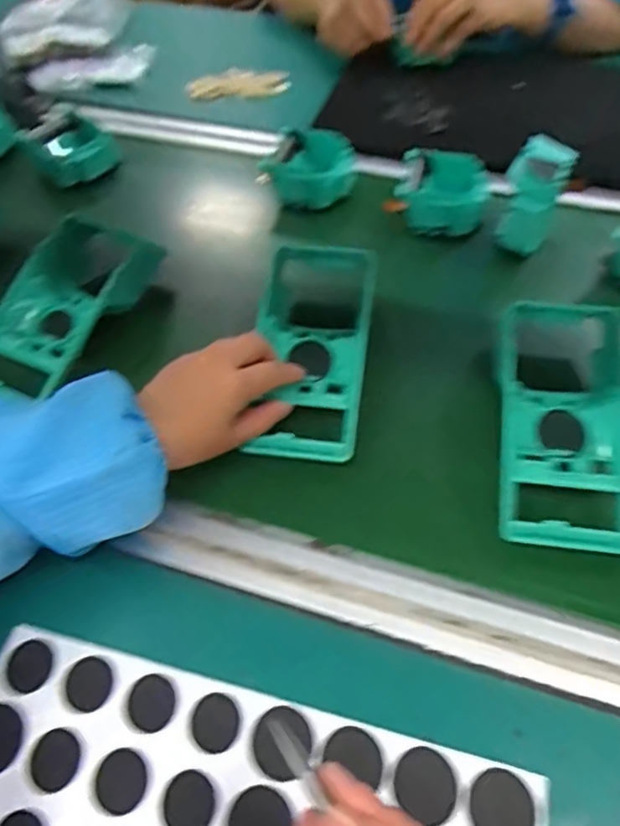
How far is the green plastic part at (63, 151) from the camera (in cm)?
63.5
